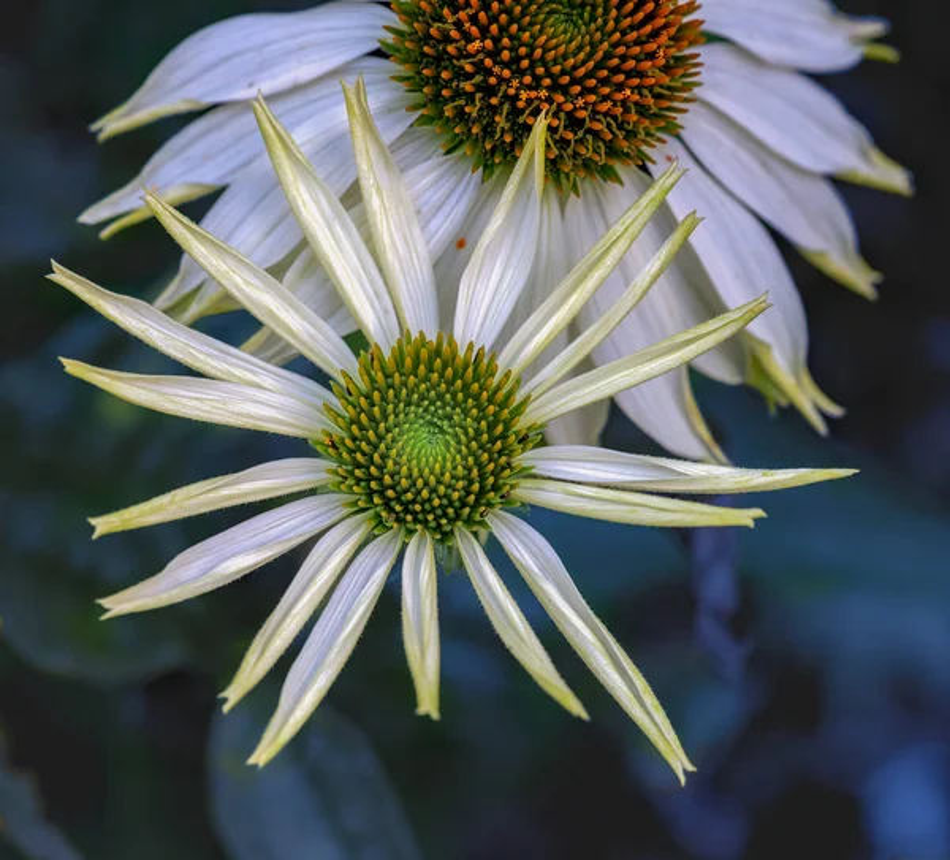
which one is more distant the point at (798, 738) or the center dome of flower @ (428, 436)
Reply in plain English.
The point at (798, 738) is deeper.

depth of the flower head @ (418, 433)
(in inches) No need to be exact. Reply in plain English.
Roughly 7 in.

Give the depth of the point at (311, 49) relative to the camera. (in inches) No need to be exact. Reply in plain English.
Approximately 8 in.

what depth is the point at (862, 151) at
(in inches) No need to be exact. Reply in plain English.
Estimated at 8 in.

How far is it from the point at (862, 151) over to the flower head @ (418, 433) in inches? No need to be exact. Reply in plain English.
Approximately 3 in.

